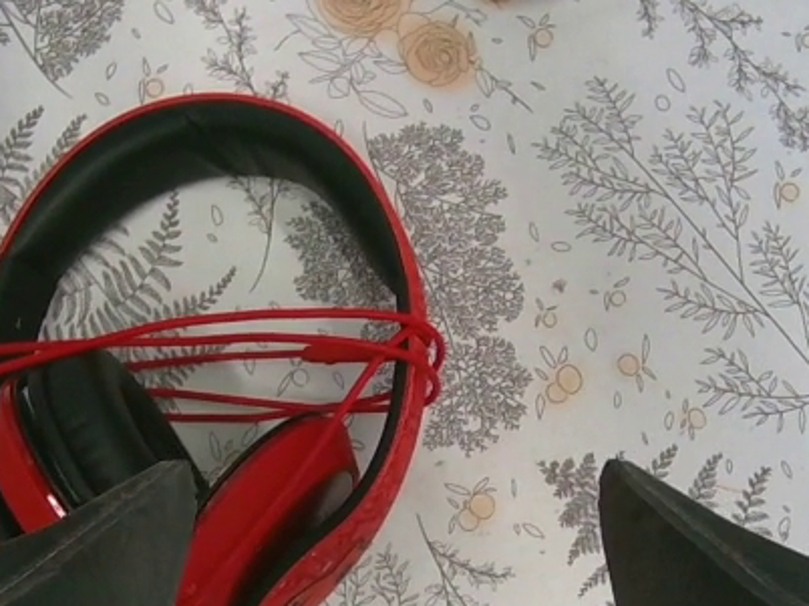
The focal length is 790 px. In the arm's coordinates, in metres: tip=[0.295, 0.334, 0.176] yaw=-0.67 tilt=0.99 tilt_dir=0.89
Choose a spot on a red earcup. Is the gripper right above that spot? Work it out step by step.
Red earcup: pixel (232, 550)
Spot straight below the gripper: (395, 476)
Error right in the image ≈ -0.047 m
Error up in the image ≈ -0.021 m
Image right, in the arm's axes = (cos(yaw), sin(yaw)) = (cos(-0.67), sin(-0.67)) = (0.784, -0.621)
Image up, in the arm's axes = (-sin(yaw), cos(yaw)) = (0.621, 0.784)
Move = error right × image right + error up × image up = -0.047 × (0.784, -0.621) + (-0.021) × (0.621, 0.784) = (-0.050, 0.013) m
Goal = tip + move = (0.295, 0.334) + (-0.050, 0.013) = (0.245, 0.347) m
Length of the move = √((-0.050)² + 0.013²) = 0.052 m
Lined up (within 0.02 m)? 0.052 ≥ 0.02, so no
